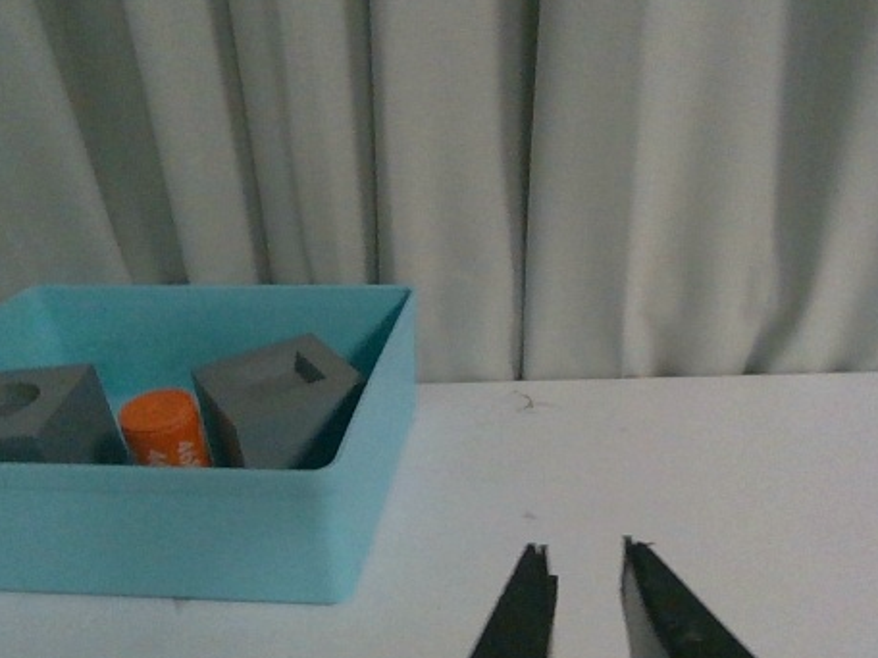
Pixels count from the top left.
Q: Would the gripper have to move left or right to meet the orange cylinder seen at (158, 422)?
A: Left, no doubt.
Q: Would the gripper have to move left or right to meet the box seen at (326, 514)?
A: Left, no doubt.
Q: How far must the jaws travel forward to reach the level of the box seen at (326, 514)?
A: The box seen at (326, 514) is 23.1 centimeters ahead.
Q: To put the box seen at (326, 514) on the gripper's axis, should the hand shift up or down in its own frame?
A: In the gripper's frame, the vertical direction toward the box seen at (326, 514) is down.
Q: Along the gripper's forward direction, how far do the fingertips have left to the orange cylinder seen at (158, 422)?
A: Close to 30.8 centimeters.
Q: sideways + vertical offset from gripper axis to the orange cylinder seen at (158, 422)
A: Go 20.8 centimeters to the left and 17.6 centimeters down.
